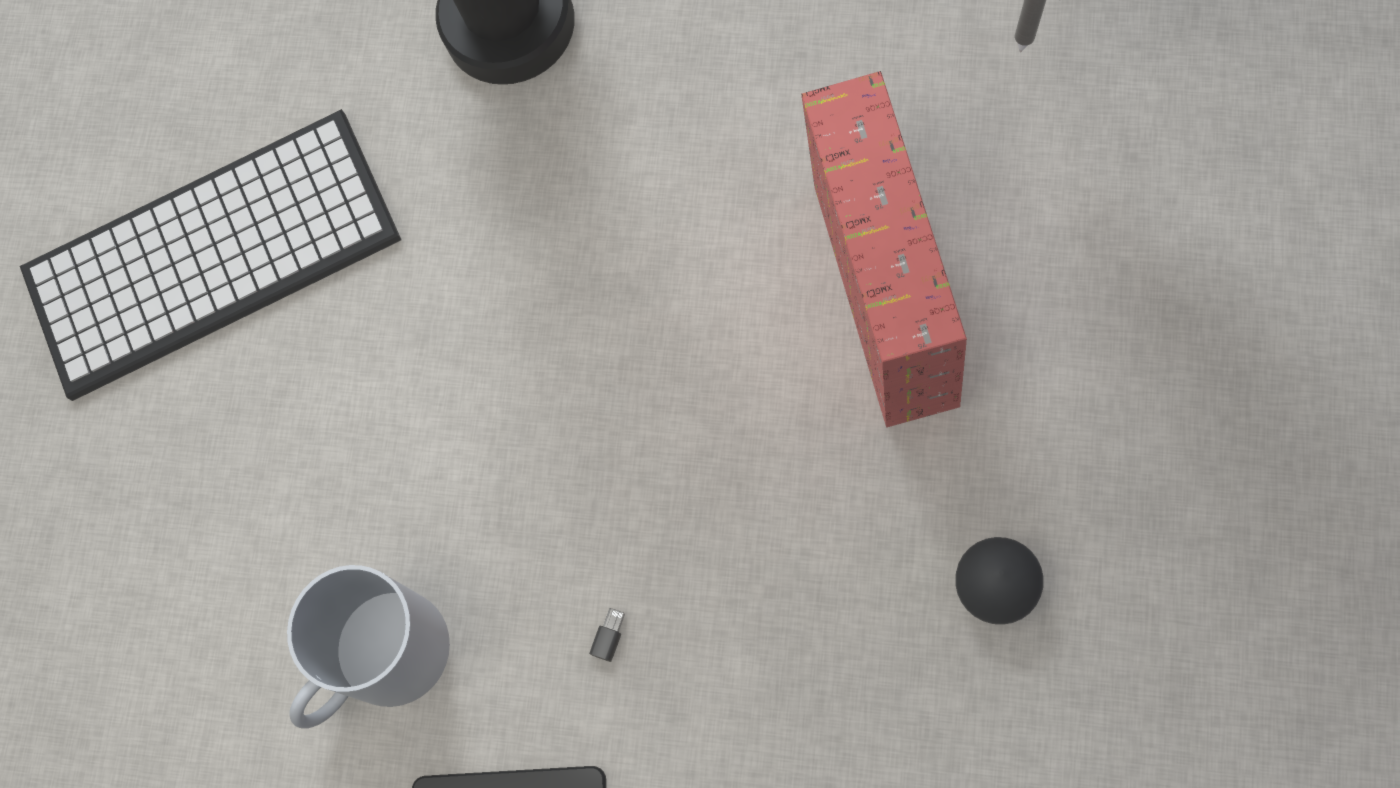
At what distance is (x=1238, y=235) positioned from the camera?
1.267m

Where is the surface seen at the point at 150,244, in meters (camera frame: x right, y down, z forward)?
(-0.457, -0.124, 1.364)

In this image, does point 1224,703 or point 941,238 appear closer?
point 1224,703

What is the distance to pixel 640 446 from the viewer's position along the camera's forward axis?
1.279m

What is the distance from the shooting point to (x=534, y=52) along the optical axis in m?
1.351

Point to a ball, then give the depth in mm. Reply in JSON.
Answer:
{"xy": [999, 580], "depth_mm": 1153}

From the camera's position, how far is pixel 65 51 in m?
1.448

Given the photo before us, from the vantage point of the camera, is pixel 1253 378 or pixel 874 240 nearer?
pixel 874 240

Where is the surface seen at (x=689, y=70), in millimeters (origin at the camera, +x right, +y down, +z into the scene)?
(-9, -270, 1367)

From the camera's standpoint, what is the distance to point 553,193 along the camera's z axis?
4.429ft

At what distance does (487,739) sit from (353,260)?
40.7 centimetres

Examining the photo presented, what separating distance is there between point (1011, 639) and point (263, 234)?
683 millimetres

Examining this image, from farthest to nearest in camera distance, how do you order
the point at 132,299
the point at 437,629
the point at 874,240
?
the point at 132,299, the point at 437,629, the point at 874,240

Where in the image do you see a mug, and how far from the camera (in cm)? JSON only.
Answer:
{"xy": [363, 641], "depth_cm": 125.8}

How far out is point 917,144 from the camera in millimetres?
1322

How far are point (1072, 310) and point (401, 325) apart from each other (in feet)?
1.754

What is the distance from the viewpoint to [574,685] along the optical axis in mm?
1232

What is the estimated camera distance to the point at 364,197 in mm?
1352

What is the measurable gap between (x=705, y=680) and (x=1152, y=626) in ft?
1.079
